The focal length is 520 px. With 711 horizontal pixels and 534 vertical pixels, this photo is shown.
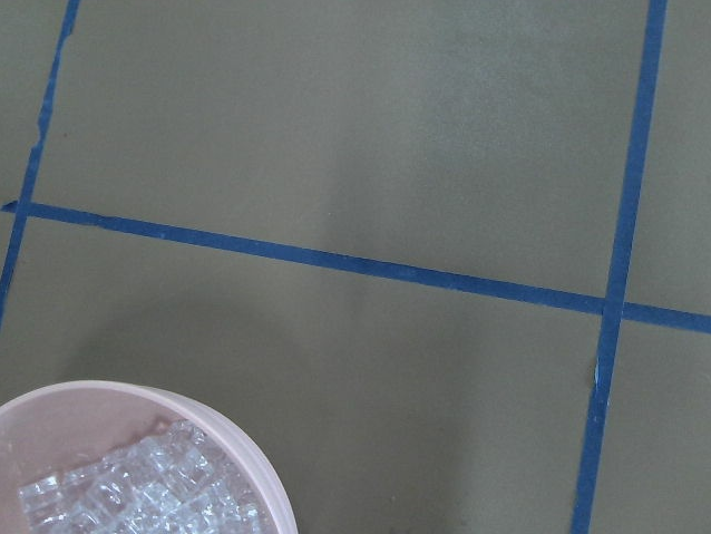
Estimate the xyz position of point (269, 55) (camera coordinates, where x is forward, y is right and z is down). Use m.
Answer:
(0.353, -0.059, -0.145)

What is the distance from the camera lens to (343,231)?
0.33 m

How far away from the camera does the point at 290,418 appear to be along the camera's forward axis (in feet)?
1.07

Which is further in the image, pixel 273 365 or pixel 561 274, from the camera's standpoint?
pixel 273 365

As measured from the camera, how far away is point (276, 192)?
13.50 inches

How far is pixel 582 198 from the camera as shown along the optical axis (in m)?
0.31

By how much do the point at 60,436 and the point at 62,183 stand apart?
0.585 ft

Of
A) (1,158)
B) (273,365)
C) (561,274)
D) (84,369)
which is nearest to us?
(561,274)

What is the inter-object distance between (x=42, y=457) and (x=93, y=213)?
0.16 m

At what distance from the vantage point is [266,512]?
22.4 cm

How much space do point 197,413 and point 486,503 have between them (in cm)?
17.7

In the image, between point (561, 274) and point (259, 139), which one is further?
point (259, 139)

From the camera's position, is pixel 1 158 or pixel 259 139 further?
pixel 1 158

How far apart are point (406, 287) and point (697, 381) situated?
0.17m

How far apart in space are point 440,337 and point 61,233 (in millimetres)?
274

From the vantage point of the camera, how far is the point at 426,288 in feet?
1.05

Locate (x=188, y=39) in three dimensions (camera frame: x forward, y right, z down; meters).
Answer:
(0.365, -0.118, -0.161)

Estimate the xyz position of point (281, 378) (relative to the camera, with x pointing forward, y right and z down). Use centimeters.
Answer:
(33.0, -4.7, 7.1)

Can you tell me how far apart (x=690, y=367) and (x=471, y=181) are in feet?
0.54

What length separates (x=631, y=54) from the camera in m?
0.31

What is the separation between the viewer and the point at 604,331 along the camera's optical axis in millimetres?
301

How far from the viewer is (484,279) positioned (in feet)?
1.03

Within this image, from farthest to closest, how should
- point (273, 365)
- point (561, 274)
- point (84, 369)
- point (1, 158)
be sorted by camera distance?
point (1, 158) > point (84, 369) > point (273, 365) > point (561, 274)
